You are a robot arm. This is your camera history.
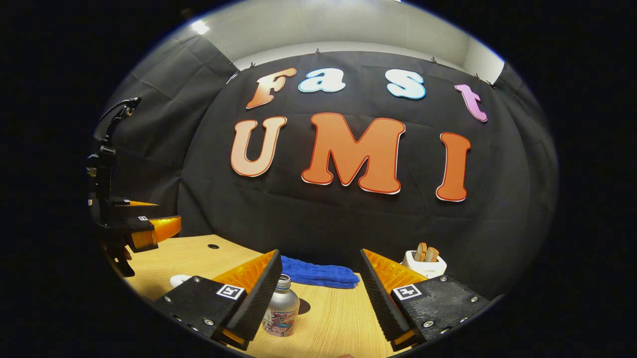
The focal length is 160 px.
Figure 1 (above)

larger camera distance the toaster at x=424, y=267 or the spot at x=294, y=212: The spot at x=294, y=212.
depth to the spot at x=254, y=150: 64.4 cm.
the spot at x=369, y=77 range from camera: 64.5 cm.
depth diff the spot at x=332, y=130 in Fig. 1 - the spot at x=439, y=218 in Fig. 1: 15.4 cm.
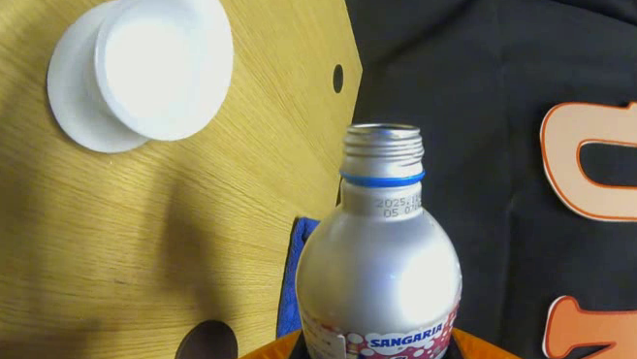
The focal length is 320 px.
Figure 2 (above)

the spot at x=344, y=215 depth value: 9.9 cm.
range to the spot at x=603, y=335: 26.1 cm.
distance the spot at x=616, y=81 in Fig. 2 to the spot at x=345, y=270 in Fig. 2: 75.6 cm.
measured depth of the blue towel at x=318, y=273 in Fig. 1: 46.5 cm.
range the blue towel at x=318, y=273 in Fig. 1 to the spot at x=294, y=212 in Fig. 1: 26.4 cm.
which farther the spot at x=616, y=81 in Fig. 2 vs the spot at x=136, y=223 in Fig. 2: The spot at x=616, y=81 in Fig. 2.
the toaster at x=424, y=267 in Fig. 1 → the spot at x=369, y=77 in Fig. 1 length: 95.9 cm.
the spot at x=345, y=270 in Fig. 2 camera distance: 9.0 cm.
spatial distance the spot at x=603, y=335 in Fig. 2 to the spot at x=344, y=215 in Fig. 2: 51.7 cm.
